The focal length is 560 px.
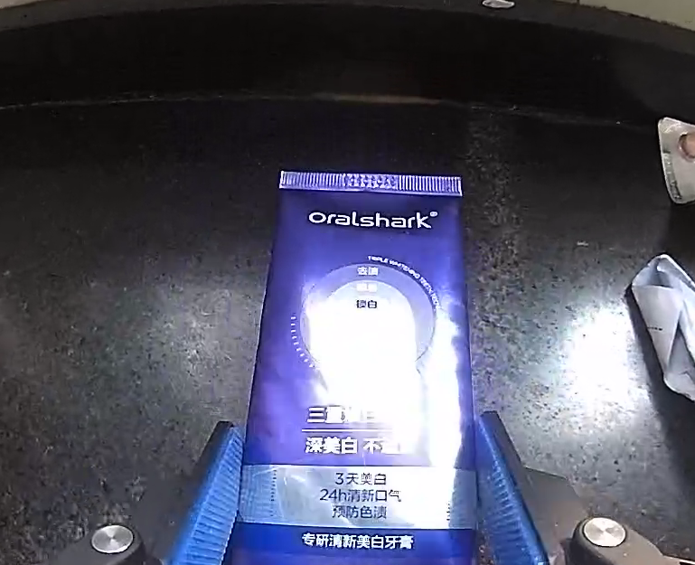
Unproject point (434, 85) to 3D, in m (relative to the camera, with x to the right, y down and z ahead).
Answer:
(0.031, -0.071, 0.188)

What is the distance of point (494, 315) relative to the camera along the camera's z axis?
5.85 inches

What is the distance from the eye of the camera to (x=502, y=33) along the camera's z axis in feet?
0.552

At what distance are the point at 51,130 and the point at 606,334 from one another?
20.8 cm

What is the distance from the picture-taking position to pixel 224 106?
0.193m

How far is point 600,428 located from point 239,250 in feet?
0.367

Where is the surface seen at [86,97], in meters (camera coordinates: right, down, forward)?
(-0.104, -0.074, 0.195)

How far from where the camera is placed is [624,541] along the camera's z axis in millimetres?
69

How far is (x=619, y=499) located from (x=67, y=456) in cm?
14.2

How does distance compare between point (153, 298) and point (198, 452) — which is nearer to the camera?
point (198, 452)

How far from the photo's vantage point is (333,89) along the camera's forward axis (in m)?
0.193

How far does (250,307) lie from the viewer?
149mm

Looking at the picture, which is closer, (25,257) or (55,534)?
(55,534)

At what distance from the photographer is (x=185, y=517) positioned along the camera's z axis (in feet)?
0.266

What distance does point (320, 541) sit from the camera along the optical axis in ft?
0.321

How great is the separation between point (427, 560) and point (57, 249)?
0.461ft

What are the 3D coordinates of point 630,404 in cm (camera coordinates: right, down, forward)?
(7.7, 3.3, 13.4)

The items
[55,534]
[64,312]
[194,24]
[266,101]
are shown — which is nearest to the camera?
[55,534]

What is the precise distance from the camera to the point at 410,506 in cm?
10.1

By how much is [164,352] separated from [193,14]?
11.3 centimetres

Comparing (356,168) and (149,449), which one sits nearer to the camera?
(149,449)

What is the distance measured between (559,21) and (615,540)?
162mm

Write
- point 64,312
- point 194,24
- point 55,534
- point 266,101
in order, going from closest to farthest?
point 55,534 < point 64,312 < point 194,24 < point 266,101
